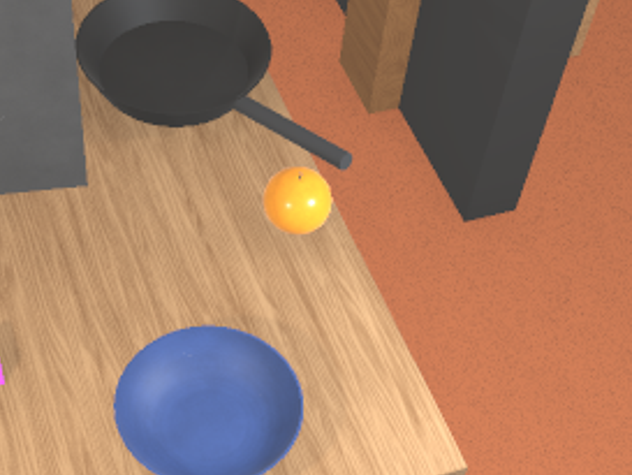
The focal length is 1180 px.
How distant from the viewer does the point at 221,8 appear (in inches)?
60.65

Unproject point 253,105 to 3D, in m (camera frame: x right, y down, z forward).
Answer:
(-0.074, -0.155, 1.407)

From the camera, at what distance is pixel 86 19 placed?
1.48 meters

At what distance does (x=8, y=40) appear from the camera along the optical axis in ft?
3.43

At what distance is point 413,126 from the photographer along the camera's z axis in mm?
2654

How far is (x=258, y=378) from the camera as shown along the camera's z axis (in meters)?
1.20

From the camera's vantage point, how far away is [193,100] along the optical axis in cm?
146.5

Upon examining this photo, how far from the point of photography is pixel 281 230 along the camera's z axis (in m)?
1.33

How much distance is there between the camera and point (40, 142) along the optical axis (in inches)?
45.17

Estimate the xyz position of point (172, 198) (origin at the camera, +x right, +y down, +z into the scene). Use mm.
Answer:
(-166, -45, 1367)
